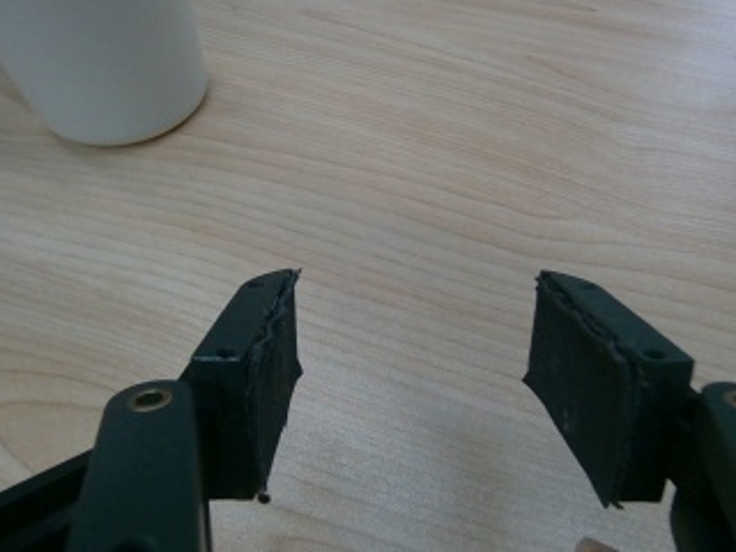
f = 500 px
Let me know the depth of point (x=424, y=127). around 20.2 centimetres
distance point (x=424, y=127) and point (x=670, y=77) around 11.8 centimetres
Quick one: depth of point (x=42, y=54)? around 16.2 centimetres
How much distance lies between point (x=394, y=449) and point (x=589, y=113), point to point? around 16.1 centimetres
please estimate depth for point (x=74, y=451) around 13.0 centimetres
Would you say point (x=589, y=113) or point (x=394, y=449) is farther from the camera? point (x=589, y=113)
